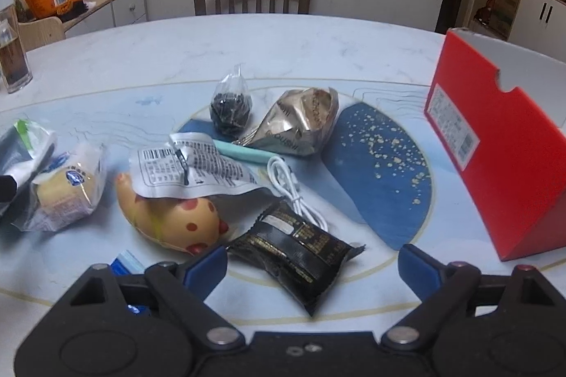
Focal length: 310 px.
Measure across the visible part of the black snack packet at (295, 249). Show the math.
Physical size ~ 6.0 cm
Endpoints: (257, 219), (335, 280)
Apparent size = sqrt((335 - 257)**2 + (280 - 219)**2) = 99 px
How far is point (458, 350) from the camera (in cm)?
4.8
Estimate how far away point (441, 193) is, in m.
0.254
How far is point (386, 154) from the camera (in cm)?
28.3
